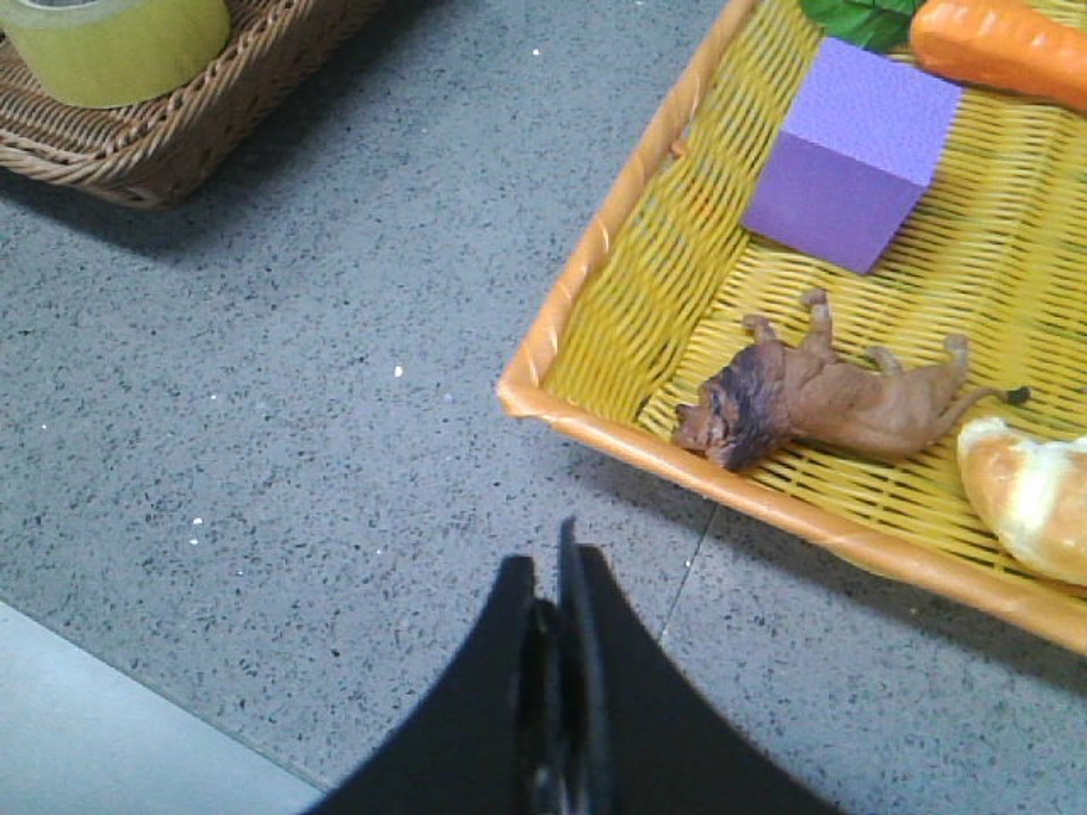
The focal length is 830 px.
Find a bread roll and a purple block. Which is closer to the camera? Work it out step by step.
Bread roll: at (1025, 484), depth ~ 27.1 cm
Purple block: at (855, 153), depth ~ 32.0 cm
Depths: 27.1 < 32.0
Answer: bread roll
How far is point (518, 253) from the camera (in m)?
0.40
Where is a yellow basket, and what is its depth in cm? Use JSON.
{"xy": [636, 323], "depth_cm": 32.3}
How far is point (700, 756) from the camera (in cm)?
6.7
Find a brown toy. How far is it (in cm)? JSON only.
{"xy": [778, 391], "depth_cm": 29.9}
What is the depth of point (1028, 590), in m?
0.23
